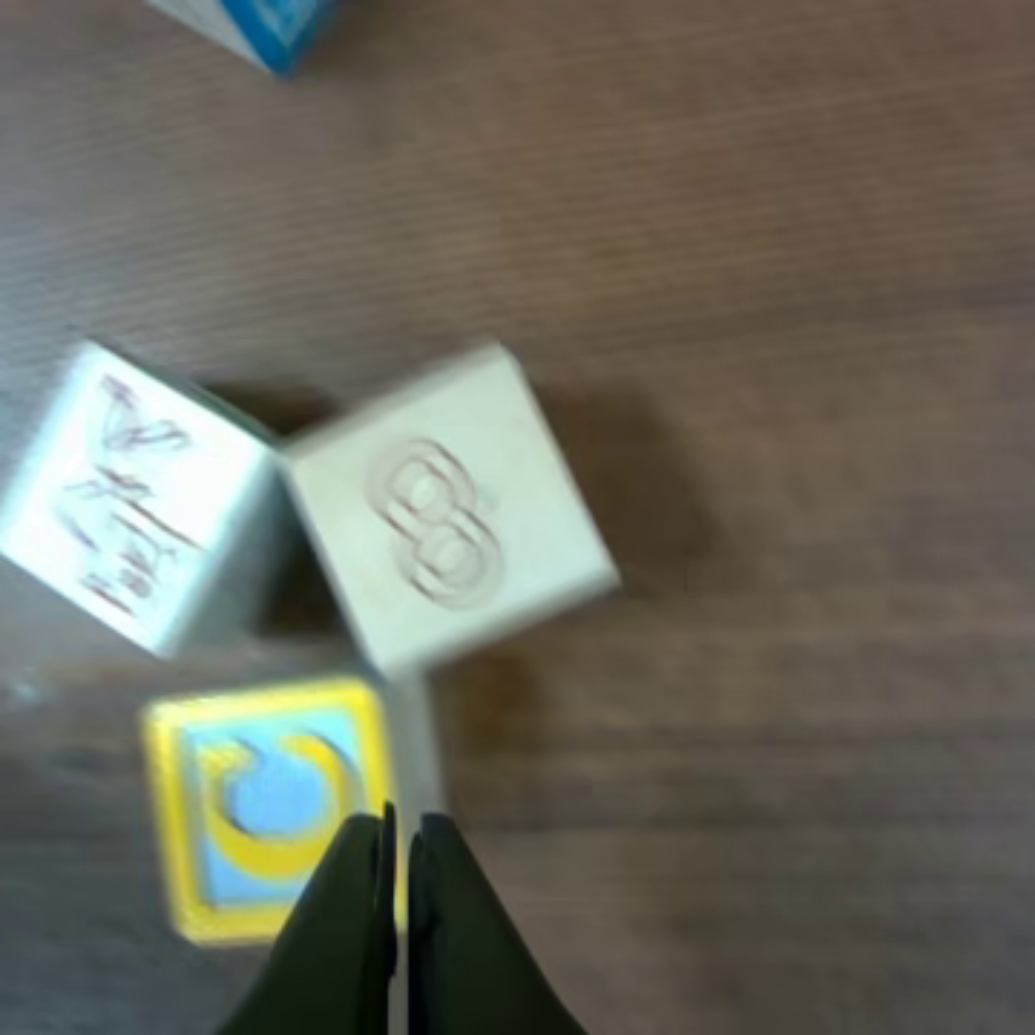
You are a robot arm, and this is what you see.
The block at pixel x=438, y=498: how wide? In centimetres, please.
3.0
